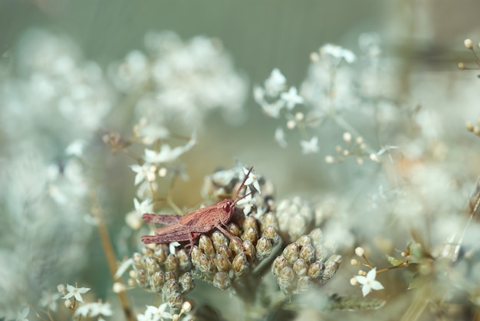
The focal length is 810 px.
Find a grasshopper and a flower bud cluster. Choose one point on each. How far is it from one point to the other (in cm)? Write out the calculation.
Grasshopper: pixel (195, 222), depth ≈ 11.4 cm
Flower bud cluster: pixel (230, 252), depth ≈ 11.4 cm
Difference in the image plane ≈ 0.7 cm
Depth difference = 11.4 - 11.4 = 0.0 cm
Distance = sqrt(difference in the image plane^2 + depth difference^2) = sqrt(0.7^2 + 0.0^2) = 0.7 cm
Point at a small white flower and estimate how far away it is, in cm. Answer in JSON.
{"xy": [169, 152], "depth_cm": 13.4}
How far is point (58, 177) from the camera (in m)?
0.144
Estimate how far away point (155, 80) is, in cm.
18.3
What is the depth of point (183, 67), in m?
0.184
